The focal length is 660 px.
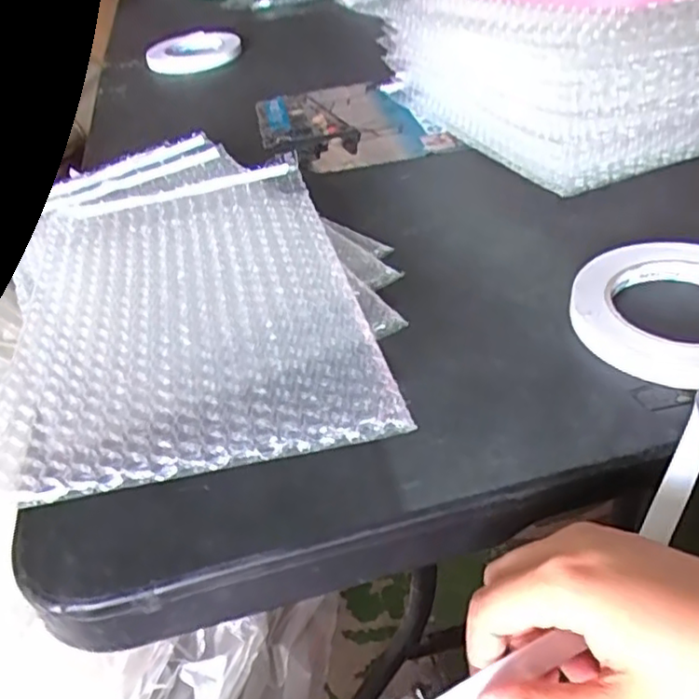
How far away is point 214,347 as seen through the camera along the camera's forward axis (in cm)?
33.7

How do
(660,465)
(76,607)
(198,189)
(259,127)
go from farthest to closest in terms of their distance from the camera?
1. (259,127)
2. (198,189)
3. (660,465)
4. (76,607)

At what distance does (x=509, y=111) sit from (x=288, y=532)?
355 mm

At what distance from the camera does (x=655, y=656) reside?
0.220m

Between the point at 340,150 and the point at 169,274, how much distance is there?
25.9cm

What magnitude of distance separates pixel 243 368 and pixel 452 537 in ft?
0.413

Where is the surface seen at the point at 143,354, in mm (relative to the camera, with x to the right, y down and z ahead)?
(-106, 3, 340)

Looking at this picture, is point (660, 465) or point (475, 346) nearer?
point (660, 465)

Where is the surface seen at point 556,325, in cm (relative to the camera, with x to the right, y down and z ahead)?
(11.9, -1.4, 37.9)

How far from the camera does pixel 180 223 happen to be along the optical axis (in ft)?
1.507

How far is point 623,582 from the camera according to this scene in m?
0.231

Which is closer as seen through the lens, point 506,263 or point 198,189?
point 506,263

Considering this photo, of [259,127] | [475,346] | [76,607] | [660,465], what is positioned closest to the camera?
[76,607]

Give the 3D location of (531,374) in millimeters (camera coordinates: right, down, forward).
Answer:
(96, 13, 350)

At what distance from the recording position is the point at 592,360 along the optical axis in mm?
356

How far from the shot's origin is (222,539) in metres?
0.290

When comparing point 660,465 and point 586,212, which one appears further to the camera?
point 586,212

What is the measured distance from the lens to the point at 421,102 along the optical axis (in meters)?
0.637

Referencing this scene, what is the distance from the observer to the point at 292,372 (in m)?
0.314

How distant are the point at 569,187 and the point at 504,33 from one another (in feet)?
0.391

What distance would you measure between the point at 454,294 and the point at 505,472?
0.140 m

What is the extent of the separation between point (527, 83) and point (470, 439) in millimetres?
277

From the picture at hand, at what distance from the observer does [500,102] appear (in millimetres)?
495
